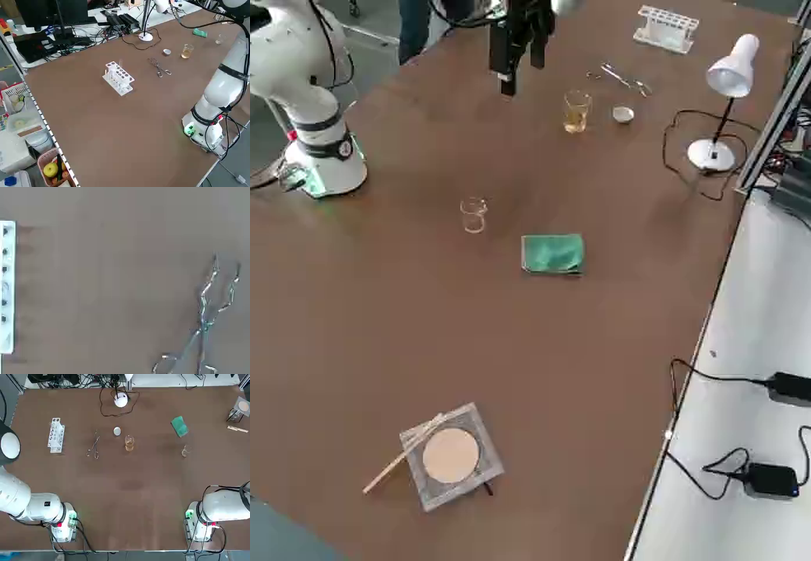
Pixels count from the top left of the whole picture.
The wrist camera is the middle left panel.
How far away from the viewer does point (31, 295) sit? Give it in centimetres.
around 60.4 centimetres
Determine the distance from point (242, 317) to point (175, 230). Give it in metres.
around 0.187 metres
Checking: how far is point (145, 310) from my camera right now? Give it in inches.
around 24.7 inches
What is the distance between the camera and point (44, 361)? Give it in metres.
around 0.627 metres
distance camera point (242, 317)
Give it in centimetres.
around 64.7 centimetres
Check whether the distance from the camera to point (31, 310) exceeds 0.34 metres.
yes
